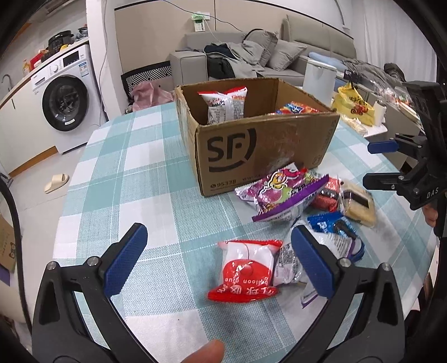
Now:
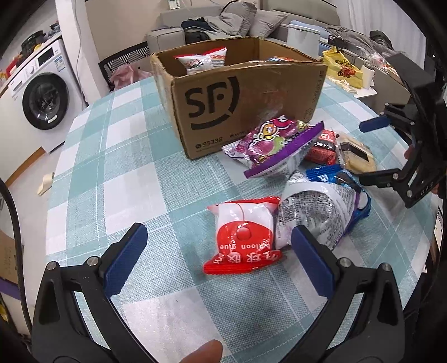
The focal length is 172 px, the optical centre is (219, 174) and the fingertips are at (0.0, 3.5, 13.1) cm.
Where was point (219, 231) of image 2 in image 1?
[225, 266]
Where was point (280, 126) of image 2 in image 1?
[289, 176]
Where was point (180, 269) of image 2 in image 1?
[185, 293]
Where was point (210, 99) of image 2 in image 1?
[229, 147]
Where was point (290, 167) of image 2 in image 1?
[294, 214]
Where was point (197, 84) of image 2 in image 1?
[219, 133]
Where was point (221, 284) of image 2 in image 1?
[220, 310]
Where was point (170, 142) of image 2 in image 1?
[186, 176]
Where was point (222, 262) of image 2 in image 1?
[225, 291]
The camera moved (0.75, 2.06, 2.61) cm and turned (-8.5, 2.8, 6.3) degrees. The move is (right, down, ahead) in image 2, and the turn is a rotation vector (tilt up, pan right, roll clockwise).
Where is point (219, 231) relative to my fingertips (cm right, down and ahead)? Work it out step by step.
Match in image 1: (225, 266)
Lens distortion: too large to triangulate
Depth ≈ 16.5 cm
Right of the camera ≈ 0.0 cm
Down from the camera ≈ 5.7 cm
Offset = (right, down, depth) - fingertips = (0.0, 5.7, 16.5) - (0.0, 3.5, 13.1) = (0.0, 2.2, 3.4) cm
Between the fingers? no
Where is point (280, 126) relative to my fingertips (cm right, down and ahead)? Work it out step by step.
Match in image 1: (289, 176)
Lens distortion: too large to triangulate
Depth ≈ 20.7 cm
Right of the camera ≈ 7.9 cm
Down from the camera ≈ -6.2 cm
Offset = (right, down, depth) - fingertips = (7.9, -6.2, 20.7) - (0.0, 3.5, 13.1) = (7.9, -9.7, 7.6) cm
Between the fingers? no
